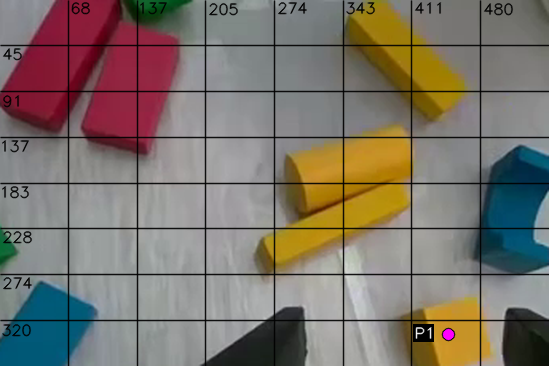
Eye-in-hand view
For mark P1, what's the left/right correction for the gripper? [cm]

Right by 3.5 centimeters

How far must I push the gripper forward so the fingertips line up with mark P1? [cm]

About 11.6 centimeters

